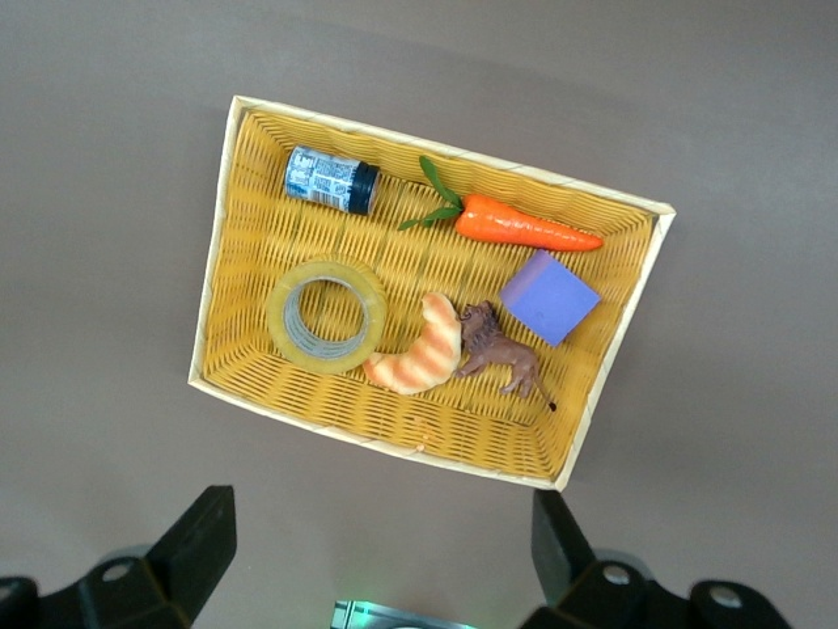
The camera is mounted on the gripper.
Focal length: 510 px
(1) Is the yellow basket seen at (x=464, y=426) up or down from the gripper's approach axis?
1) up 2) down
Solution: 2
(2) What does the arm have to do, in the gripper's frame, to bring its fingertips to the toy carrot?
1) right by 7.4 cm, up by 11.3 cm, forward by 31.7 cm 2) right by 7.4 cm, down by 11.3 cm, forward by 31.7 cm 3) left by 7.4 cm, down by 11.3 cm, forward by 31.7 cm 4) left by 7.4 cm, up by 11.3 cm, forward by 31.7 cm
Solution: 1
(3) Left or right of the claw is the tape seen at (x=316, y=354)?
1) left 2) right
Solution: 1
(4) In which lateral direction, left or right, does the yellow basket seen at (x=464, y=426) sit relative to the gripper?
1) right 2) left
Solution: 1
